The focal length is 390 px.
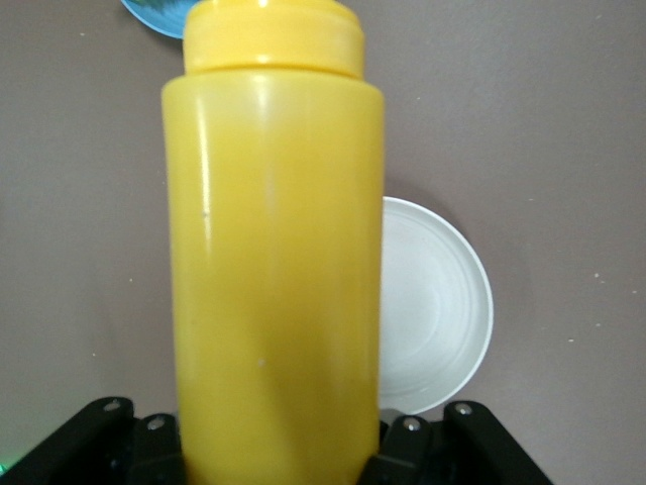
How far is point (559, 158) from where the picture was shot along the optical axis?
30.4 cm

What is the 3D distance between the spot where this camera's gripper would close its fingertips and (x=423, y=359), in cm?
21.3

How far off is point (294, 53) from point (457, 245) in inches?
10.46

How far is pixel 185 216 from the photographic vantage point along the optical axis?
0.078 metres

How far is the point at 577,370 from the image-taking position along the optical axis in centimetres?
32.8

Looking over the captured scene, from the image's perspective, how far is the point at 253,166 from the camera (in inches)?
2.87

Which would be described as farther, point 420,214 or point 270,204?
point 420,214

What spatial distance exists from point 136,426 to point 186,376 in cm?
3.5

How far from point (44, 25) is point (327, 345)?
1.566 feet

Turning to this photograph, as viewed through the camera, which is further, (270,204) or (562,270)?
(562,270)

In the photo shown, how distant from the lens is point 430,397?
33.8 cm

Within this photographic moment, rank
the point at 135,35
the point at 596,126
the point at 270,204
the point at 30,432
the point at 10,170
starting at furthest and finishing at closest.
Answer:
the point at 30,432 > the point at 10,170 > the point at 135,35 > the point at 596,126 > the point at 270,204

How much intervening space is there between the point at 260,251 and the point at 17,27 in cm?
48.8

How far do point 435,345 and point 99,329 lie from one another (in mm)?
365

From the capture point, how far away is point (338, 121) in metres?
0.076

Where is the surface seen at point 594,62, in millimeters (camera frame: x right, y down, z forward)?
(200, -135, 288)

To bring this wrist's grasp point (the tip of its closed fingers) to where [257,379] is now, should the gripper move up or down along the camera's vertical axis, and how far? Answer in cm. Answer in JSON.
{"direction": "up", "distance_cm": 3.3}

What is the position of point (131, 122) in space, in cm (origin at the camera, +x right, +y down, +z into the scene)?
(-19.1, -12.0, 38.3)

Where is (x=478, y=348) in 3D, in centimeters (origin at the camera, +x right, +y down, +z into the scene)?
(12.6, 8.5, 31.8)

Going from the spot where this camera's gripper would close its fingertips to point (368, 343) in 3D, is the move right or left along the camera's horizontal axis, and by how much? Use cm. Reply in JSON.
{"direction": "right", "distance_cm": 2.0}

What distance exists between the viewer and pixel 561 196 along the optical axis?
0.308 m

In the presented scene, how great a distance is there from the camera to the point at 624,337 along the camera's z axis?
316 millimetres

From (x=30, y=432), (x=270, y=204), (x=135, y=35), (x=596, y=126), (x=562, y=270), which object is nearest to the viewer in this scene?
(x=270, y=204)

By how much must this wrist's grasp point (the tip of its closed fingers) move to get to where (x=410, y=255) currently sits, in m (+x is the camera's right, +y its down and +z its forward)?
(0.084, -0.050, 0.172)

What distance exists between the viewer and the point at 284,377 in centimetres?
7.8

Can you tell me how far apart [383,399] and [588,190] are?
24.6 centimetres
